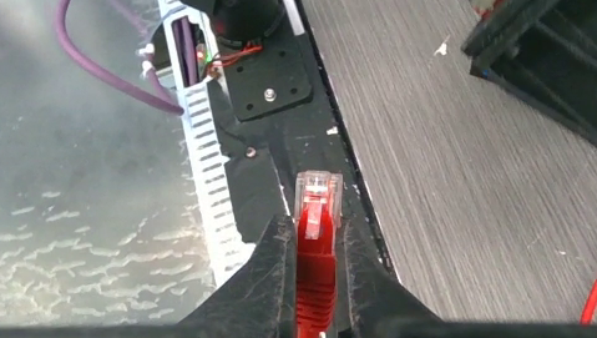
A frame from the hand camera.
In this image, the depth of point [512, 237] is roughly 38.2 cm.
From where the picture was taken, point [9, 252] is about 47.6 cm away.
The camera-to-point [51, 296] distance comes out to 45.1 cm.
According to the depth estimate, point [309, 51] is 47.9 cm from the camera.
